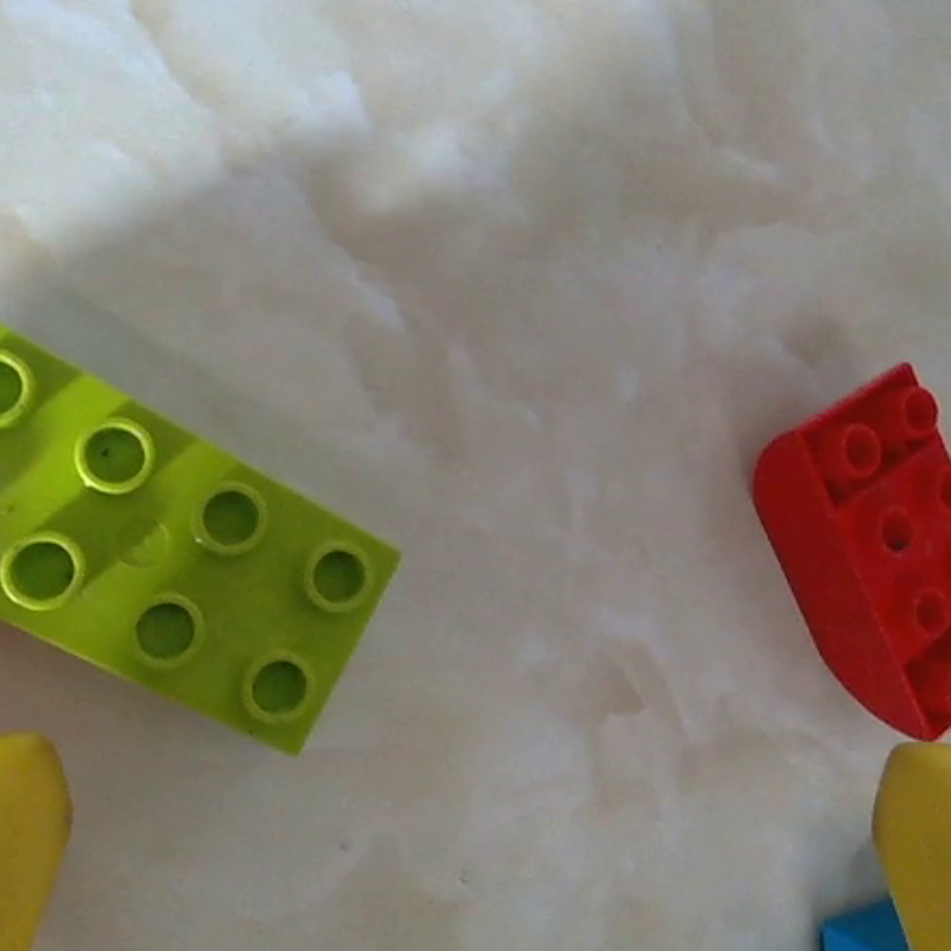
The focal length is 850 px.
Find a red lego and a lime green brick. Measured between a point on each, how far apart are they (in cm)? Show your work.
Red lego: at (861, 497), depth: about 14.9 cm
Lime green brick: at (24, 488), depth: about 10.3 cm
Offset in the image plane: about 12.4 cm
Depth offset = 14.9 - 10.3 = 4.6 cm
Straight-line distance = sqrt(offset in the image plane^2 + depth offset^2) = sqrt(12.4^2 + 4.6^2) = 13.2 cm
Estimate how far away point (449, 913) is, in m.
0.138
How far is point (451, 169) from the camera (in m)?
0.148
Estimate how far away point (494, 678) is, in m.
0.144
